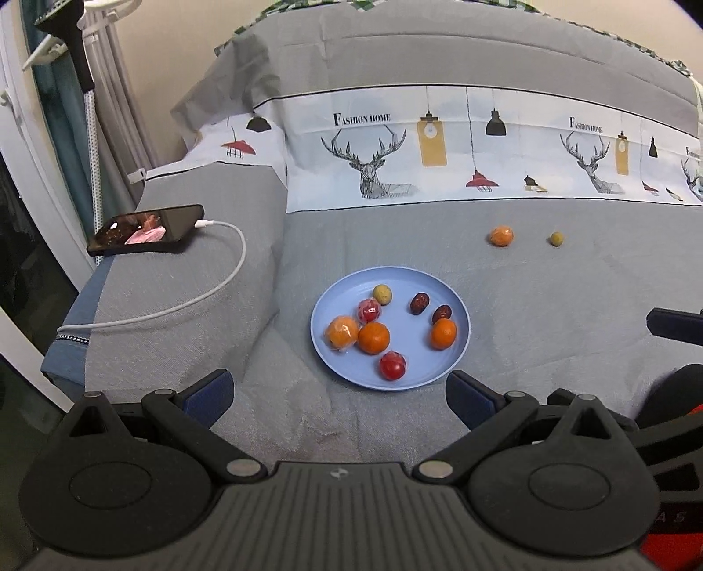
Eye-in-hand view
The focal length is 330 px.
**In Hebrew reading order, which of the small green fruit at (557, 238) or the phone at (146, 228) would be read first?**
The small green fruit.

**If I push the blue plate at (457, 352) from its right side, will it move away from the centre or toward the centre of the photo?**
Toward the centre.

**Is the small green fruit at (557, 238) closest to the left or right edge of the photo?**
Right.

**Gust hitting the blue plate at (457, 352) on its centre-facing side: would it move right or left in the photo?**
Right.

